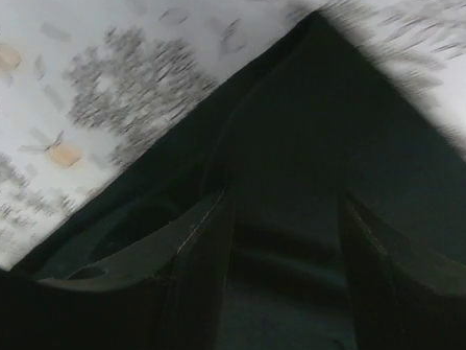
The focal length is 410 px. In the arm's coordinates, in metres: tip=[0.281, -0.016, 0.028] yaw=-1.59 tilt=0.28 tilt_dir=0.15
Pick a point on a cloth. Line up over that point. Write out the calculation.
Cloth: at (112, 9)
Spot straight below the gripper: (283, 180)
Error right in the image: about -0.053 m
Error up in the image: about 0.064 m
Image right, in the arm's axes = (cos(yaw), sin(yaw)) = (cos(-1.59), sin(-1.59)) = (-0.019, -1.000)
Image up, in the arm's axes = (-sin(yaw), cos(yaw)) = (1.000, -0.019)
Move = error right * image right + error up * image up = -0.053 * (-0.019, -1.000) + 0.064 * (1.000, -0.019) = (0.065, 0.052) m
New position = tip + move = (0.281, -0.016) + (0.065, 0.052) = (0.346, 0.036) m
Distance to move = sqrt(0.065^2 + 0.052^2) = 0.083 m
Lined up to begin with (within 0.02 m)? 0.083 >= 0.02, so no
